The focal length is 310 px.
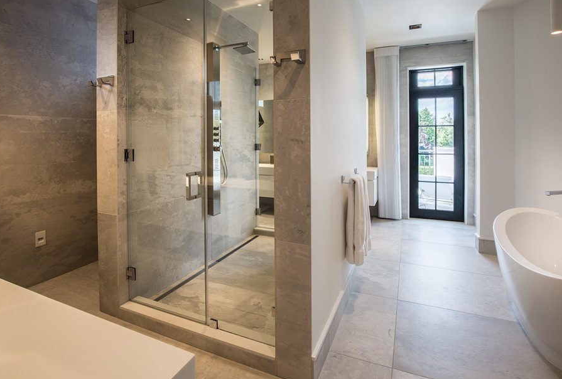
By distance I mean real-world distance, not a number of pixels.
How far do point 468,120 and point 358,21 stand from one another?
2646 mm

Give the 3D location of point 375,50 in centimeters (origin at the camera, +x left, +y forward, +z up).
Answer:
(-148, 497, 220)

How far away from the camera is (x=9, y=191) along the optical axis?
2593mm

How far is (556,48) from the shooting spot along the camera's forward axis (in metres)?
2.79

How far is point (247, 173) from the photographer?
6.24 feet

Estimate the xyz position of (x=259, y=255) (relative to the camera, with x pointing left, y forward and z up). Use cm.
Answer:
(13, 190, -40)

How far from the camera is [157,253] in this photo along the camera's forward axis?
231 centimetres

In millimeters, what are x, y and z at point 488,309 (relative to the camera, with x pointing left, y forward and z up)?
(-1592, 2456, -916)

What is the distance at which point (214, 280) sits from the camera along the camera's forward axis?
204 cm

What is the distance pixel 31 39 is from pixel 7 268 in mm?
1962

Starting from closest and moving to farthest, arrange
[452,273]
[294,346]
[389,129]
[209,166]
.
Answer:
[294,346] → [209,166] → [452,273] → [389,129]

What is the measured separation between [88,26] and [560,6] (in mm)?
3881

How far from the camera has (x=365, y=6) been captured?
3.43m

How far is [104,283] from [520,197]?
4.10 m

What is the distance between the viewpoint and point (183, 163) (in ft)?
7.03

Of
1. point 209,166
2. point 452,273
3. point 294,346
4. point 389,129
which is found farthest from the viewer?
point 389,129

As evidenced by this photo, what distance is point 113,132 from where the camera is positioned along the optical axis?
2148 mm

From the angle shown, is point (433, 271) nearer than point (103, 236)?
No

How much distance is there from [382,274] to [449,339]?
1.03m

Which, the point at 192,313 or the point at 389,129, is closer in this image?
the point at 192,313

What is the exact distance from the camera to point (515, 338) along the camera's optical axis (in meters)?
2.08

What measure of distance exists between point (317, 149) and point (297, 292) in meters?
0.76

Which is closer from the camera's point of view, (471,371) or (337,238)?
(471,371)
